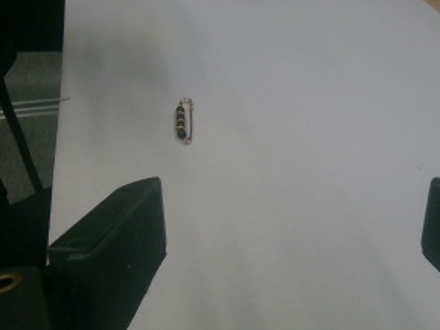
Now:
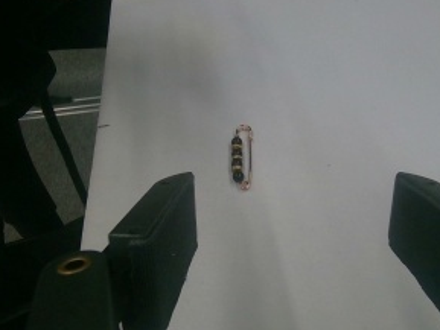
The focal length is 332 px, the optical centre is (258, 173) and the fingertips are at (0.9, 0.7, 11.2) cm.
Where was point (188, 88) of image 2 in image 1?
[138, 73]
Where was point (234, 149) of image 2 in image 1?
[178, 115]
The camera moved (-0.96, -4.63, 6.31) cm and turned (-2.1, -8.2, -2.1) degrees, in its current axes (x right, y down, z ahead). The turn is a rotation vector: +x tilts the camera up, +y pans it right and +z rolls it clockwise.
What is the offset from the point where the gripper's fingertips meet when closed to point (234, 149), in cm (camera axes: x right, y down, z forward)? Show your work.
Match in image 1: (178, 115)
Lens distortion: small
Without the rotation = (178, 115) rotated by (2.1, 8.2, 2.1) degrees = (229, 102)
Disparity in y = 102 - 149 = -47 px
Pixels from centre = 102 - 173 = -71 px
Depth = (focal length · move down - pixels from centre · move ahead) / disparity = (332 · (-4.63) - (-71) · 6.31) / (-47) = (-1537.16 - (-448.01)) / (-47) = -1089.15 / (-47) = 23.2 cm
Right of the camera = (x - centre x) · depth / focal length = (234 - 258) · 23.2 / 332 = -1.7 cm
Down from the camera = (y - centre y) · depth / focal length = (149 - 173) · 23.2 / 332 = -1.7 cm
Offset = (right, down, depth) - fingertips = (-1.7, -1.7, 23.2) - (0.9, 0.7, 11.2) = (-2.6, -2.4, 12.0) cm
Would the fingertips close on that exact spot? no
